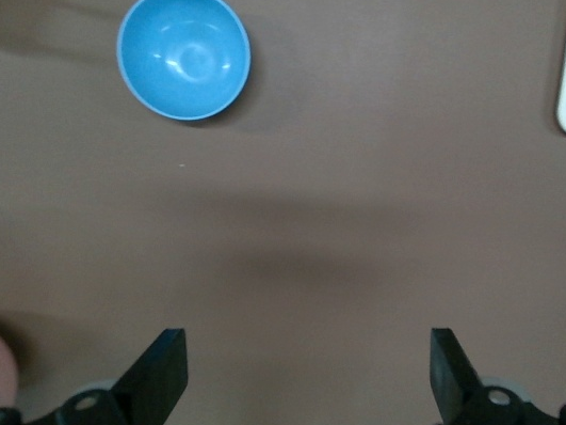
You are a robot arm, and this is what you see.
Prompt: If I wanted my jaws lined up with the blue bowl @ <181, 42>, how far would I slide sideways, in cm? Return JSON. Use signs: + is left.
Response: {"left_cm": 16.2}

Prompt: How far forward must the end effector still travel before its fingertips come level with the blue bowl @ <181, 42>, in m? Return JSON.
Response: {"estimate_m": 0.310}

